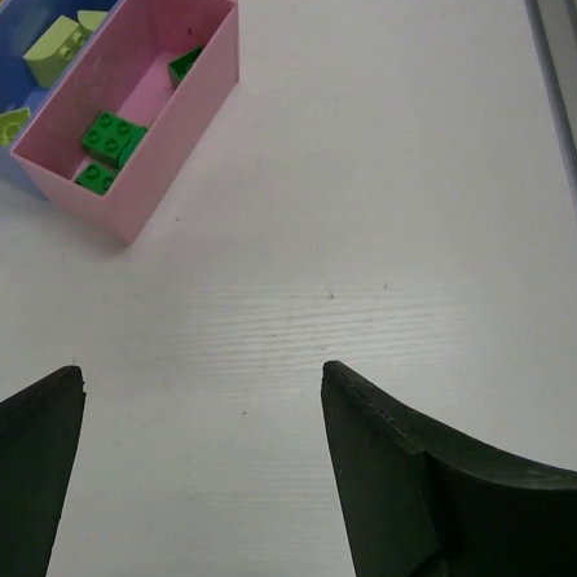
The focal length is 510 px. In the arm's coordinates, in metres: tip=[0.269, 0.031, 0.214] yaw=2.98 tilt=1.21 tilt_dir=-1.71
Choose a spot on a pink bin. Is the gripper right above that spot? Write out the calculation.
Pink bin: pixel (118, 76)
Going straight down, the gripper lands at: (236, 434)
Error right in the picture ~ -0.081 m
Error up in the picture ~ 0.258 m
Picture right, in the arm's axes = (cos(yaw), sin(yaw)) = (cos(2.98), sin(2.98)) = (-0.987, 0.161)
Picture up, in the arm's axes = (-sin(yaw), cos(yaw)) = (-0.161, -0.987)
Move = error right * picture right + error up * picture up = -0.081 * (-0.987, 0.161) + 0.258 * (-0.161, -0.987) = (0.038, -0.268) m
Target = tip + move = (0.269, 0.031) + (0.038, -0.268) = (0.307, -0.237) m
Distance to move = sqrt(0.038**2 + (-0.268)**2) = 0.271 m
Lined up (within 0.02 m)? 0.271 >= 0.02, so no
